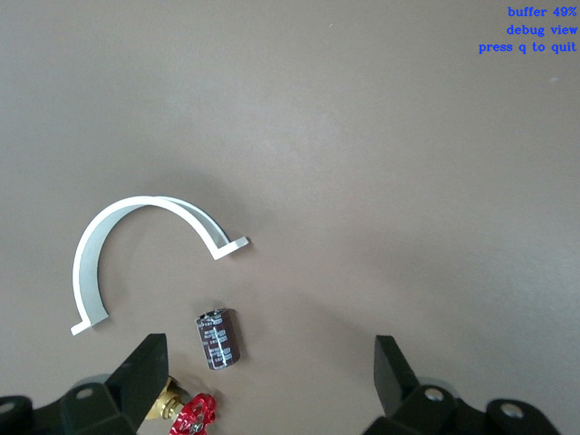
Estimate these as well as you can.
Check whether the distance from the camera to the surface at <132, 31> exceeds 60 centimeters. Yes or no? No.
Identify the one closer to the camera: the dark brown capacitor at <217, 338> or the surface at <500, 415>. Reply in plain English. Comparing the dark brown capacitor at <217, 338> with the surface at <500, 415>, the nearer to the camera is the surface at <500, 415>.
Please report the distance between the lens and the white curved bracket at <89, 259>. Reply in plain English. Measured from the camera, the white curved bracket at <89, 259> is 34.4 centimeters away.
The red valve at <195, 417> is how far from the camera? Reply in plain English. From where the picture was taken, the red valve at <195, 417> is about 30.3 centimeters away.
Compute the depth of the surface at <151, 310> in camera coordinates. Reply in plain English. Measured from the camera, the surface at <151, 310> is 34.8 centimeters away.
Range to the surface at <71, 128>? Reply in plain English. The image puts the surface at <71, 128> at a depth of 35.2 centimeters.
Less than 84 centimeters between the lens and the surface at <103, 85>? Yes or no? Yes.
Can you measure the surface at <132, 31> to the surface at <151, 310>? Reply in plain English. The distance separating the surface at <132, 31> and the surface at <151, 310> is roughly 27.0 centimeters.
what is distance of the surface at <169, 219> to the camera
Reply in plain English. Looking through the camera, the surface at <169, 219> is about 33.6 centimeters away.
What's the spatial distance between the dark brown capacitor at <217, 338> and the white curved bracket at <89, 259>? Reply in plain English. A straight line from the dark brown capacitor at <217, 338> to the white curved bracket at <89, 259> would be 15.5 centimeters long.
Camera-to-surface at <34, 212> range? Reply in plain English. The estimated depth of the surface at <34, 212> from the camera is 37.0 centimeters.
